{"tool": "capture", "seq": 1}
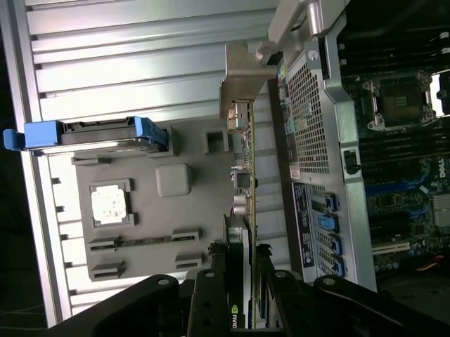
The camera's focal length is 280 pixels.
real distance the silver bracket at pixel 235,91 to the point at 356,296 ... 10.6 centimeters
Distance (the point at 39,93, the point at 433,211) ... 57.7 centimeters
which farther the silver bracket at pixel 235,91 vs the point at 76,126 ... The point at 76,126
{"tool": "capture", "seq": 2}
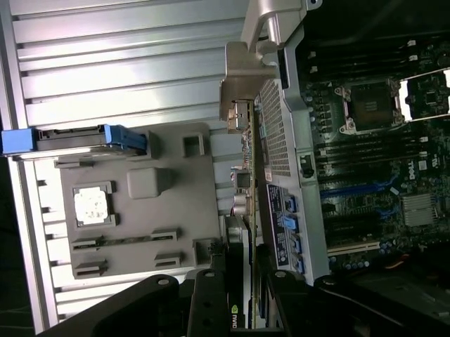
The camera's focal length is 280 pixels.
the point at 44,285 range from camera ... 40.6 centimeters
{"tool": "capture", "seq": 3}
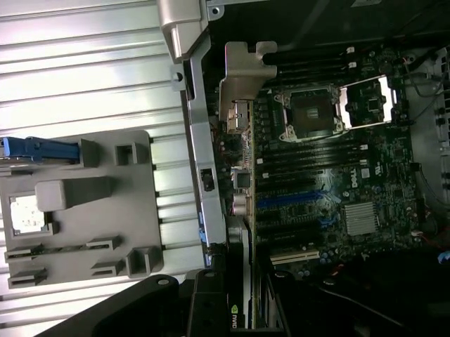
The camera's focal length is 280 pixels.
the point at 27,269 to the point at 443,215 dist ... 61.4 centimeters
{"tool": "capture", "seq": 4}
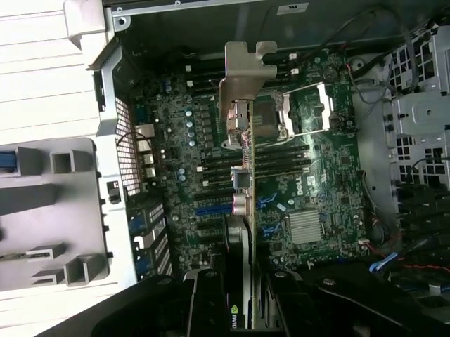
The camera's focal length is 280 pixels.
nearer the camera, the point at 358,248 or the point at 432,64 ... The point at 432,64
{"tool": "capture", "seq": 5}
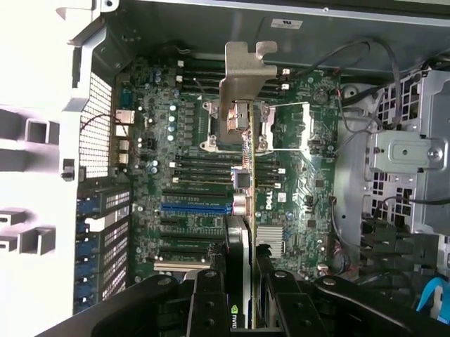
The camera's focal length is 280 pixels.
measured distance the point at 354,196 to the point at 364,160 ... 5.7 centimeters
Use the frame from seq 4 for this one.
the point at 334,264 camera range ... 39.4 centimeters
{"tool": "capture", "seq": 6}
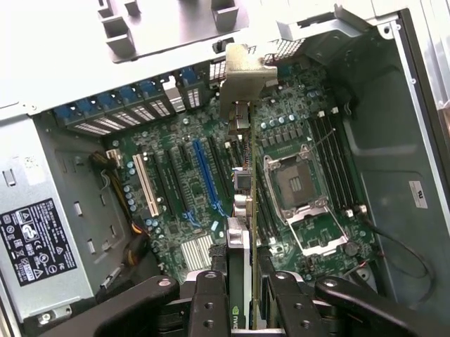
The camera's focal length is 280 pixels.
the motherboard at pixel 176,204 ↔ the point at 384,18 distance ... 31.0 centimeters
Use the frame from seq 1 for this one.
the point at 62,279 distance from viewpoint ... 38.9 centimeters
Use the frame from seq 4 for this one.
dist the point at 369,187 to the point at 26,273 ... 51.9 centimeters
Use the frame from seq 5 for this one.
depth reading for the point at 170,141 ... 38.4 centimeters
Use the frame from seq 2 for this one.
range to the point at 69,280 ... 40.7 centimeters
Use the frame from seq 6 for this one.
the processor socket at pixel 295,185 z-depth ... 39.1 centimeters
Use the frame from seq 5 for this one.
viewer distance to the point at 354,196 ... 41.5 centimeters
